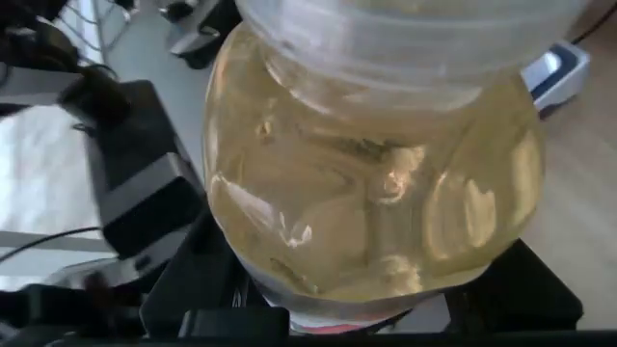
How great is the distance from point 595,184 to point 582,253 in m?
0.071

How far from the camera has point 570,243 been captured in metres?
0.310

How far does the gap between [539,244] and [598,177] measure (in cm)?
8.8

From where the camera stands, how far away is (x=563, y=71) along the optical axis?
0.318 meters

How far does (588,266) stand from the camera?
0.982 feet

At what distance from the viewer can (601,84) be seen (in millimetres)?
339

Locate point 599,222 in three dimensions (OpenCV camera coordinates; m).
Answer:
(0.284, 0.050, 0.305)

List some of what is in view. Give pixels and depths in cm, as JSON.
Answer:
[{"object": "scanner", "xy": [558, 66], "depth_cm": 32.1}]

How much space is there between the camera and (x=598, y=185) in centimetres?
31.3

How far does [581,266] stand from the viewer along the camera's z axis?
301 mm

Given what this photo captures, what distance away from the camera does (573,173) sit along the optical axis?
0.326 meters

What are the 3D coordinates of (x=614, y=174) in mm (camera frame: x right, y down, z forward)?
(304, 4, 310)

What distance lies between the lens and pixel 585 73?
1.100 feet
